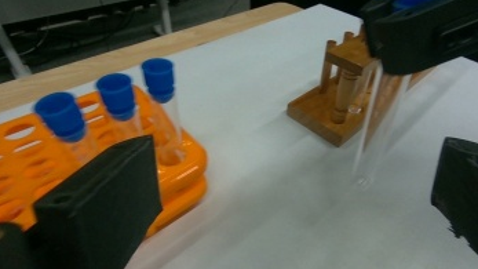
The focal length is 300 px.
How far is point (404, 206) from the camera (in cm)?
23.9
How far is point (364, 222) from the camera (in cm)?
22.5
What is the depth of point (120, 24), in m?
1.897
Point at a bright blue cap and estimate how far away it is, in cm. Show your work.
Pixel: (113, 84)
Endpoints: (112, 73), (120, 120)
Size in pixels = √((120 - 112)² + (120 - 73)²) = 48 px
True size ≈ 2.2 cm
Depth = focal length · true size / size in pixels = 300 · 2.2 / 48 = 13.8 cm
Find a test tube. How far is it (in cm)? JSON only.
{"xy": [156, 66], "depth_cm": 15.3}
